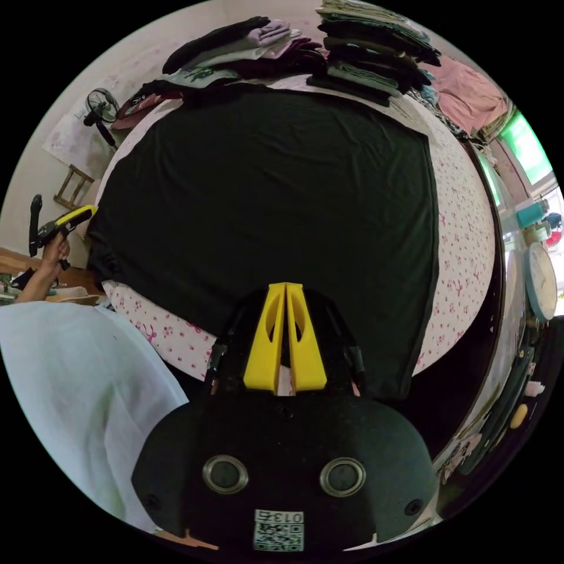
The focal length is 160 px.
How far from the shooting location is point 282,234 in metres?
0.190

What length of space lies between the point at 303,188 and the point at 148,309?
0.273 meters

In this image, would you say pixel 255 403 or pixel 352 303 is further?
pixel 352 303

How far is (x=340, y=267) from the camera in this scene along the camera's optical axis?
18.4 cm

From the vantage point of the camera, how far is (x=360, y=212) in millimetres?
190

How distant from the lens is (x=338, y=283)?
0.182 metres

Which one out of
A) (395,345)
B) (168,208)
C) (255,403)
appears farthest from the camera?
(168,208)

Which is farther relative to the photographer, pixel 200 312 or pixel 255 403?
pixel 200 312

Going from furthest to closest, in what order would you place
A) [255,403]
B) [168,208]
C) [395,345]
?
[168,208]
[395,345]
[255,403]

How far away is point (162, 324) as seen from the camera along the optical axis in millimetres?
185

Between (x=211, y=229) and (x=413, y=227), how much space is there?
0.285m

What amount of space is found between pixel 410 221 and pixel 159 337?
39.5cm

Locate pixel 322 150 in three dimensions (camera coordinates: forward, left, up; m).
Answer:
(0.204, -0.063, 0.215)

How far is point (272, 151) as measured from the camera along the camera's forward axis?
0.206m

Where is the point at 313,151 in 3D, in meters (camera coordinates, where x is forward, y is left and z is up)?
(0.204, -0.048, 0.209)

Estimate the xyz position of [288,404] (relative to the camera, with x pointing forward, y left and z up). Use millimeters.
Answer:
(46, -2, -40)

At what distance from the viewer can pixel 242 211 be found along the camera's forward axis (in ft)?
0.639

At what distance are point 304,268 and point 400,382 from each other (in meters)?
0.203

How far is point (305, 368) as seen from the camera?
0.210 feet

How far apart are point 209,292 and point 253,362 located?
0.469ft

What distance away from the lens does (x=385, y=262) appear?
0.599 ft

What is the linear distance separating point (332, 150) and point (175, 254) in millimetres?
285
